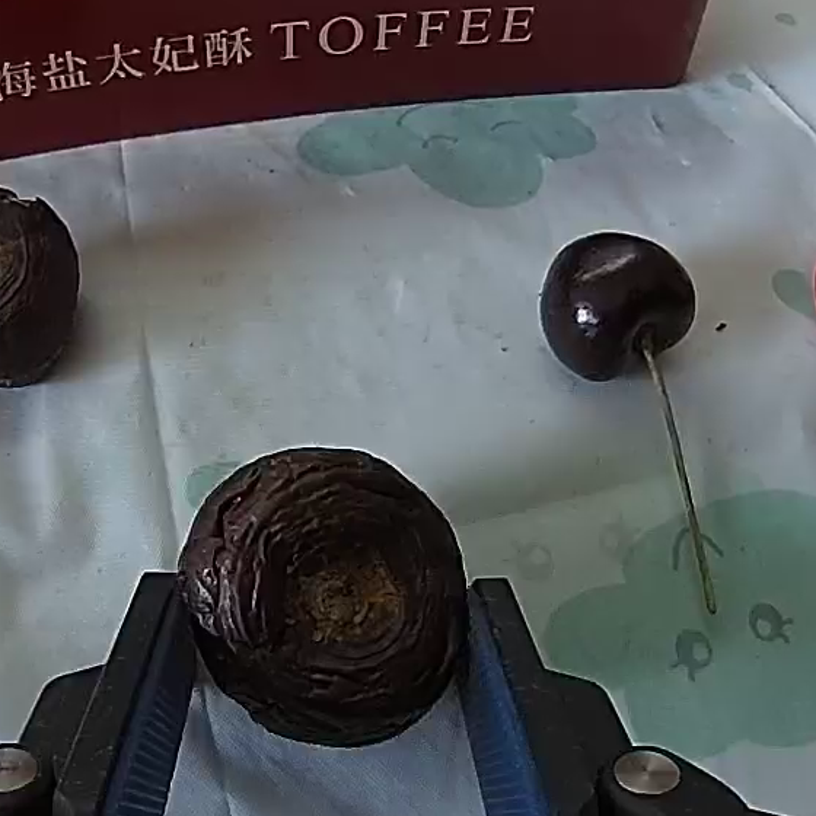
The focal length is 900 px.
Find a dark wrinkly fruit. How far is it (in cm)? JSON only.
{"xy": [319, 567], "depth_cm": 10.9}
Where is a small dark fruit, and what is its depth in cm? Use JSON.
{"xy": [620, 292], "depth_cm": 14.5}
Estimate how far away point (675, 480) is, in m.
0.145
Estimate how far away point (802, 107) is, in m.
0.214
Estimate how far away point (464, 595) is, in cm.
11.5
